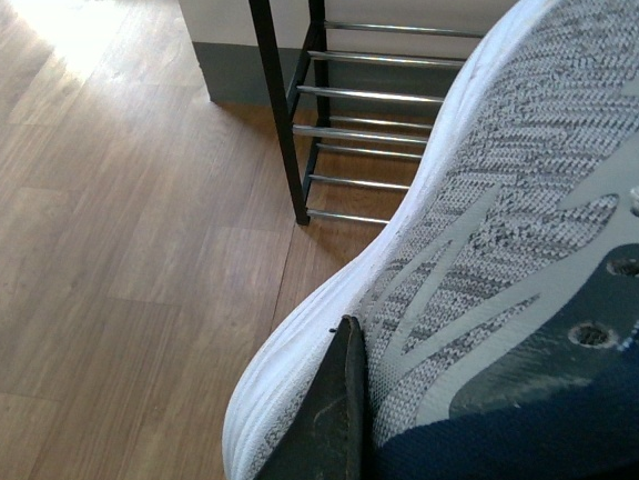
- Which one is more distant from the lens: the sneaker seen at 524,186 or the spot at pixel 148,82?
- The spot at pixel 148,82.
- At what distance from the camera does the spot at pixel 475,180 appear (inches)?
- 3.9 inches.
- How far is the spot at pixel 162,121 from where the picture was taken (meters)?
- 0.889 meters.
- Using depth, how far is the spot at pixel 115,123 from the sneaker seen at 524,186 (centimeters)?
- 95.7 centimeters.
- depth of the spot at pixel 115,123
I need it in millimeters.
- 898 millimeters.
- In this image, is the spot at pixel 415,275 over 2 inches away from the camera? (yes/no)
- Yes.
